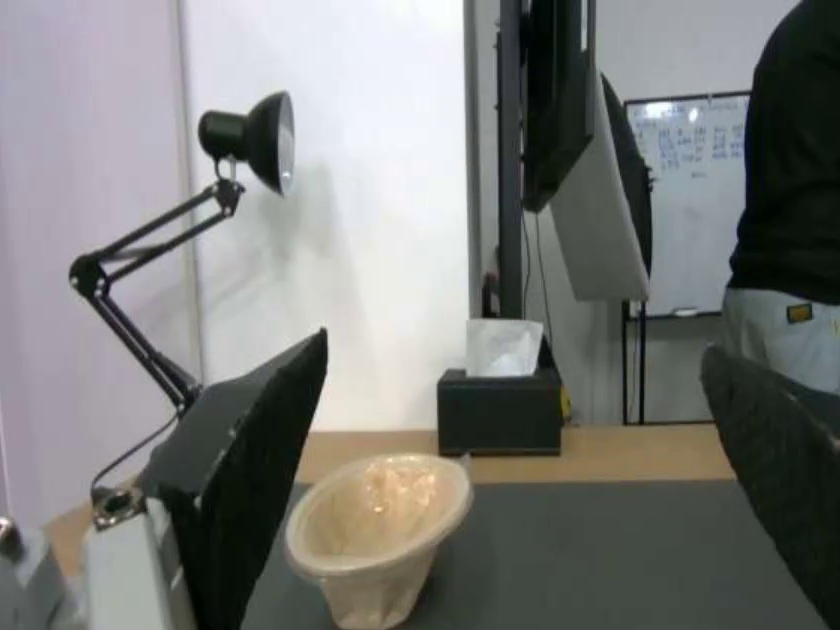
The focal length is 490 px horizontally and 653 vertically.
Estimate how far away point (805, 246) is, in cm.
110.3
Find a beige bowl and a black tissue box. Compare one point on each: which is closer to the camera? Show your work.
Beige bowl: at (367, 531), depth ~ 48.6 cm
Black tissue box: at (491, 416), depth ~ 78.1 cm
Compare the depths: 48.6 < 78.1
Closer to the camera: beige bowl
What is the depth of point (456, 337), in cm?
92.3
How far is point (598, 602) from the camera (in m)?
0.417
